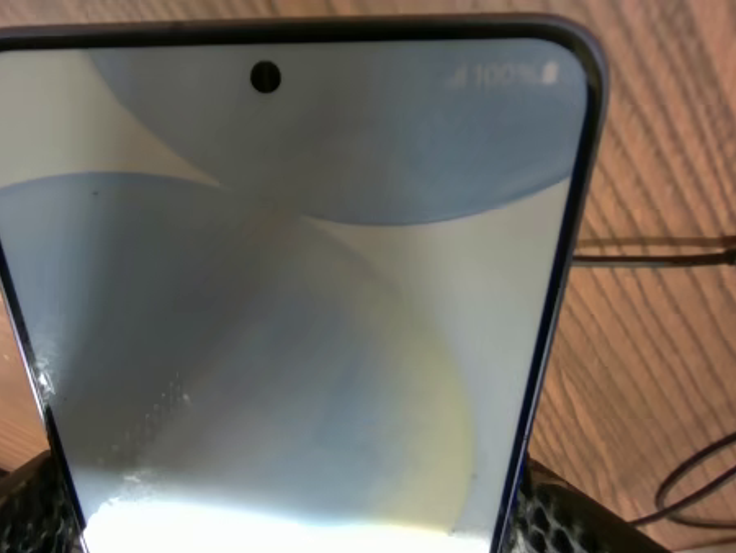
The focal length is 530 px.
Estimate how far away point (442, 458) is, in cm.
8.3
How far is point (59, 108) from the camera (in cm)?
6.3
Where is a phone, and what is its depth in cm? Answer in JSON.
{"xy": [277, 193], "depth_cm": 6.5}
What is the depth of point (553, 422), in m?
0.312
